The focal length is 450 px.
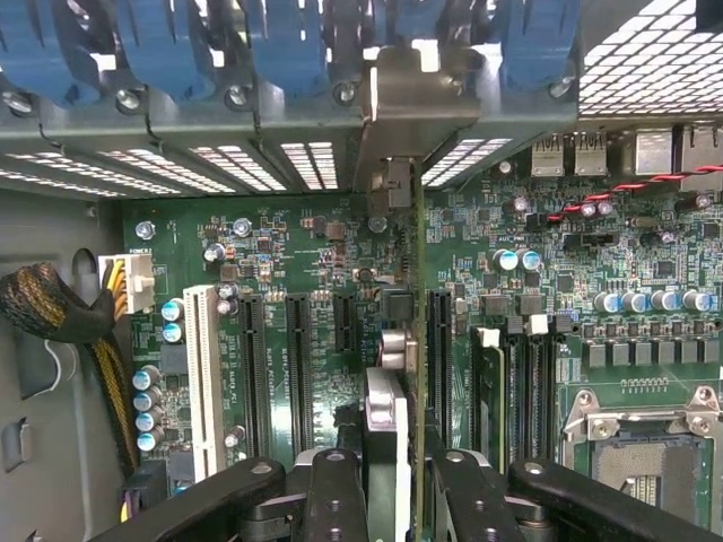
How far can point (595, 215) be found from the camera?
0.617 ft

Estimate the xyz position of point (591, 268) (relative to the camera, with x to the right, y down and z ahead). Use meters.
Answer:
(0.103, -0.004, 0.198)

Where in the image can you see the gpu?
[388, 419]

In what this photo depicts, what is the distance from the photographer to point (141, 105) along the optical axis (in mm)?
83

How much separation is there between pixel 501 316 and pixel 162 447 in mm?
162

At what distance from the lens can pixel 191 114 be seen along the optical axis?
83 mm

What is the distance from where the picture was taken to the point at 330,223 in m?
0.193

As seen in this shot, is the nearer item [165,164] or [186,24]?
[186,24]

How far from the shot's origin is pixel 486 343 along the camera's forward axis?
0.179 m

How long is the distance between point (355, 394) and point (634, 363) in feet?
0.409

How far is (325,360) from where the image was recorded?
19.7 cm

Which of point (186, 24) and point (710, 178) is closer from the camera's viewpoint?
point (186, 24)

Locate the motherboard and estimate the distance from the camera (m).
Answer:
(306, 253), 0.194 m

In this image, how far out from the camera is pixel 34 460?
14.6cm

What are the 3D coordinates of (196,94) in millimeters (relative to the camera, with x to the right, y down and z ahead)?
(-29, -33, 79)

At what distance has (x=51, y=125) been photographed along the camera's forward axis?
0.272 ft

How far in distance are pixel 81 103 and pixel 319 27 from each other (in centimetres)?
4.6

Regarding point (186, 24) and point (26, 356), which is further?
point (26, 356)

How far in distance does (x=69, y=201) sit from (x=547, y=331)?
0.636 feet
